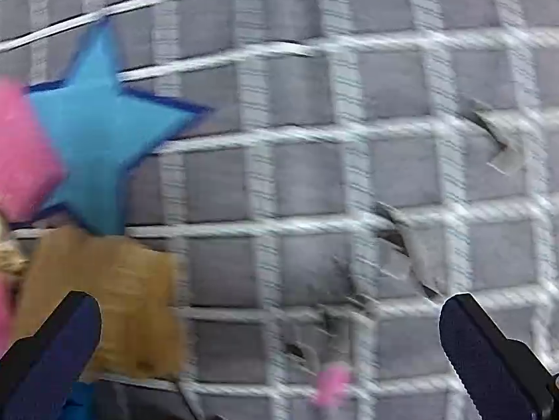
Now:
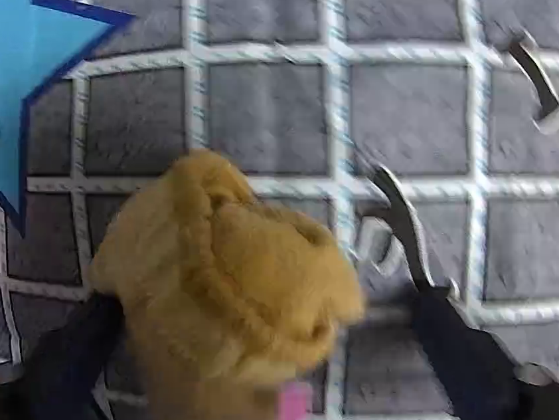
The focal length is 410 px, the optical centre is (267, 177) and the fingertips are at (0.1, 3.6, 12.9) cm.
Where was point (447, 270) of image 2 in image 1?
[435, 272]
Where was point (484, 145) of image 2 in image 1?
[458, 185]
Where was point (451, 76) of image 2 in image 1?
[432, 141]
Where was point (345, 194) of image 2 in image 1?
[363, 226]
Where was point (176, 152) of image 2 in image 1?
[243, 204]
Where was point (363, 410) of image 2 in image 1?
[387, 376]
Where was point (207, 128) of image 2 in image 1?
[265, 186]
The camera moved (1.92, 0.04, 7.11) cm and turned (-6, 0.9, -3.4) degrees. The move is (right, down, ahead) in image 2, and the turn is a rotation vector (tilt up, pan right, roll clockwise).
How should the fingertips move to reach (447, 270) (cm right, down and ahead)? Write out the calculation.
Same point in image 1: (435, 272)
Lens distortion: too large to triangulate
Depth ≈ 14.1 cm
Right of the camera ≈ 6.7 cm
Down from the camera ≈ 3.5 cm
Offset = (right, down, depth) − fingertips = (6.7, 3.5, 14.1) − (0.1, 3.6, 12.9) = (6.6, -0.1, 1.2) cm
Between the fingers? no
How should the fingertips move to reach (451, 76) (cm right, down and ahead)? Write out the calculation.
Same point in image 1: (432, 141)
Lens distortion: too large to triangulate
Depth ≈ 13.8 cm
Right of the camera ≈ 6.8 cm
Down from the camera ≈ -3.7 cm
Offset = (right, down, depth) − fingertips = (6.8, -3.7, 13.8) − (0.1, 3.6, 12.9) = (6.7, -7.3, 0.9) cm
Between the fingers? no
